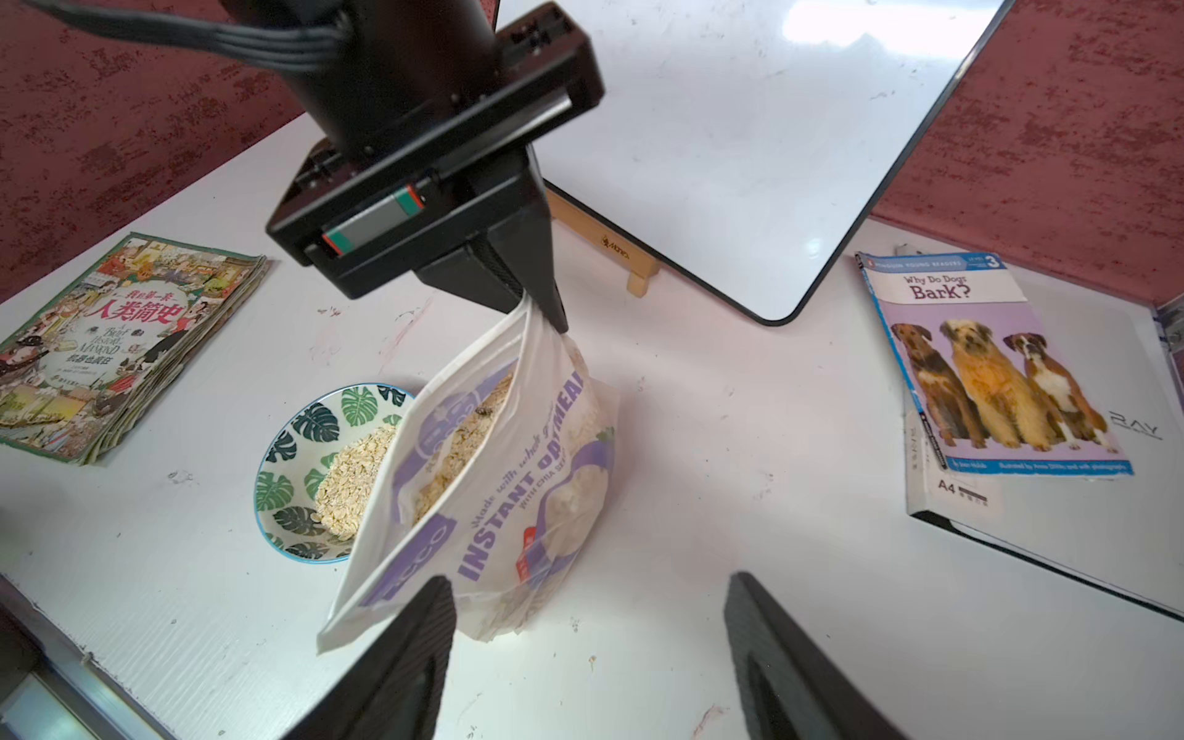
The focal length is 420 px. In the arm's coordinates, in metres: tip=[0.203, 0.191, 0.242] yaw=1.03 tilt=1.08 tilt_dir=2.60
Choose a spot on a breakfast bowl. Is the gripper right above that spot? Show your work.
Breakfast bowl: at (282, 448)
Going straight down, the gripper lands at: (588, 649)
Offset right in the image ≈ -0.223 m
Offset up in the image ≈ 0.111 m
Image right, in the arm's axes = (cos(yaw), sin(yaw)) = (cos(1.03), sin(1.03)) = (0.515, 0.857)
Image up, in the arm's axes = (-sin(yaw), cos(yaw)) = (-0.857, 0.515)
Move = offset right × image right + offset up × image up = -0.223 × (0.515, 0.857) + 0.111 × (-0.857, 0.515) = (-0.210, -0.134) m
New position = tip + move = (0.203, 0.191) + (-0.210, -0.134) = (-0.007, 0.057) m
Length of the move = √((-0.210)² + (-0.134)²) = 0.249 m
Lined up (within 0.02 m)? 0.249 ≥ 0.02, so no
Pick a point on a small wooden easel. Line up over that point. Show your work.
Small wooden easel: at (630, 257)
Going straight down, the gripper lands at: (588, 649)
Offset right in the image ≈ 0.041 m
Offset up in the image ≈ 0.302 m
Image right, in the arm's axes = (cos(yaw), sin(yaw)) = (cos(1.03), sin(1.03)) = (0.515, 0.857)
Image up, in the arm's axes = (-sin(yaw), cos(yaw)) = (-0.857, 0.515)
Move = offset right × image right + offset up × image up = 0.041 × (0.515, 0.857) + 0.302 × (-0.857, 0.515) = (-0.238, 0.191) m
New position = tip + move = (0.203, 0.191) + (-0.238, 0.191) = (-0.035, 0.382) m
Length of the move = √((-0.238)² + 0.191²) = 0.305 m
Lined up before the move (within 0.02 m)? 0.305 ≥ 0.02, so no
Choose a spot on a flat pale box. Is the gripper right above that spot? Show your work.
Flat pale box: at (1056, 513)
Going straight down, the gripper lands at: (588, 649)
Offset right in the image ≈ 0.368 m
Offset up in the image ≈ 0.087 m
Image right, in the arm's axes = (cos(yaw), sin(yaw)) = (cos(1.03), sin(1.03)) = (0.515, 0.857)
Image up, in the arm's axes = (-sin(yaw), cos(yaw)) = (-0.857, 0.515)
Move = offset right × image right + offset up × image up = 0.368 × (0.515, 0.857) + 0.087 × (-0.857, 0.515) = (0.115, 0.360) m
New position = tip + move = (0.203, 0.191) + (0.115, 0.360) = (0.318, 0.551) m
Length of the move = √(0.115² + 0.360²) = 0.378 m
Lined up (within 0.02 m)? 0.378 ≥ 0.02, so no
